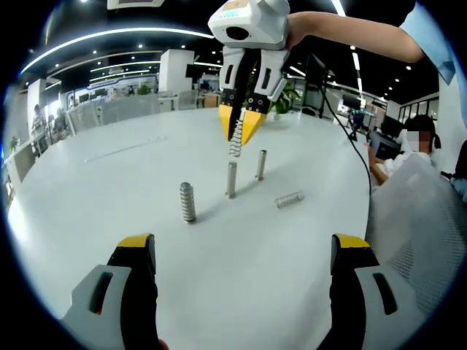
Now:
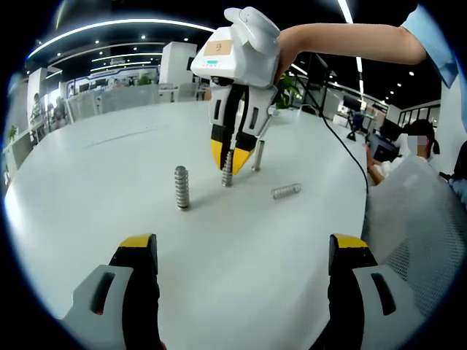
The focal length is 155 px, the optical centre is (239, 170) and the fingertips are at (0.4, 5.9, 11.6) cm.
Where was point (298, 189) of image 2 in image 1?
[301, 196]
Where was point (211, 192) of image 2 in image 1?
[216, 205]
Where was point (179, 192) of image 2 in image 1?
[185, 207]
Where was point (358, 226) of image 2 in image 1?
[361, 229]
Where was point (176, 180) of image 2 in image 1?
[182, 196]
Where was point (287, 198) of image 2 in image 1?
[290, 207]
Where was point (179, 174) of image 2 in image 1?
[185, 190]
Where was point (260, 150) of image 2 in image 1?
[263, 159]
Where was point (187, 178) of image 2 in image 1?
[192, 193]
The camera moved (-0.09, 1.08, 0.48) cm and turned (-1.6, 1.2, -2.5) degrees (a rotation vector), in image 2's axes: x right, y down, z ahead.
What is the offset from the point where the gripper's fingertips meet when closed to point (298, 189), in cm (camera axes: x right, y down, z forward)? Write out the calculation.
In image 1: (301, 196)
Lens distortion: small
Corrected for the turn = (301, 196) rotated by (1.6, -1.2, 2.5) degrees = (296, 194)
Shift in y = 194 − 189 = 5 px, too small to triangulate
Depth ≈ 24.5 cm
Right of the camera ≈ 9.9 cm
Down from the camera ≈ 3.2 cm
Offset = (right, down, depth) − fingertips = (9.9, 3.2, 24.5) − (0.4, 5.9, 11.6) = (9.5, -2.7, 12.9) cm
Between the fingers? no
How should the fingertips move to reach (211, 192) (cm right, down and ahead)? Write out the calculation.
In image 1: (216, 205)
Lens distortion: small
Corrected for the turn = (216, 205) rotated by (1.6, -1.2, 2.5) degrees = (211, 199)
Shift in y = 199 − 192 = 7 px, too small to triangulate
Depth ≈ 22.1 cm
Right of the camera ≈ -4.2 cm
Down from the camera ≈ 3.3 cm
Offset = (right, down, depth) − fingertips = (-4.2, 3.3, 22.1) − (0.4, 5.9, 11.6) = (-4.6, -2.6, 10.5) cm
Between the fingers? no
